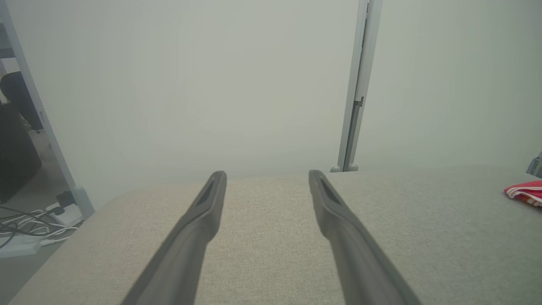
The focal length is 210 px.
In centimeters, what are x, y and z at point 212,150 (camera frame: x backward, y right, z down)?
(-71.3, -20.2, -4.1)

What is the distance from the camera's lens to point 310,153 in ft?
2.556

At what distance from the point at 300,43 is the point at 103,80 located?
585mm

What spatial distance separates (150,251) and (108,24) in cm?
60.8

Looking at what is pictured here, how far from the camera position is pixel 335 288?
0.231 m

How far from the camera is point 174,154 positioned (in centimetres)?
69.8

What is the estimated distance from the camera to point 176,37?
22.22 inches

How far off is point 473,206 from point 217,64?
27.40 inches

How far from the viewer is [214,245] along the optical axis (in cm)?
29.2

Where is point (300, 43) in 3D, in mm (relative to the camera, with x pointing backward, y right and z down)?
(-620, 88, -361)

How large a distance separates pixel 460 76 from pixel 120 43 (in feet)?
3.671

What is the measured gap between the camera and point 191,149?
700 millimetres

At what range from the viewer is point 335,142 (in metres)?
0.777

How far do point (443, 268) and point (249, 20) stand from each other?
686mm

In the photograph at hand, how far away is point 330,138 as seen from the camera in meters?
0.766

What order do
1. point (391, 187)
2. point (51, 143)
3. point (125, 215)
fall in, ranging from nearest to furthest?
point (125, 215) → point (391, 187) → point (51, 143)

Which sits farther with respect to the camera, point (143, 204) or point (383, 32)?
point (383, 32)

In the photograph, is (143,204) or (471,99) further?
(471,99)

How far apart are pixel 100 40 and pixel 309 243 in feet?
2.379

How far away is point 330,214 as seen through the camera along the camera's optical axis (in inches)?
3.07

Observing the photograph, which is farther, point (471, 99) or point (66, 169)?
point (471, 99)

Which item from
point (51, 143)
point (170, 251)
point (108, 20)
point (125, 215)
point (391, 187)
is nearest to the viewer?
point (170, 251)

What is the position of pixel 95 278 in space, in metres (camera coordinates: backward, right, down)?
(-0.252, -0.226, 0.149)
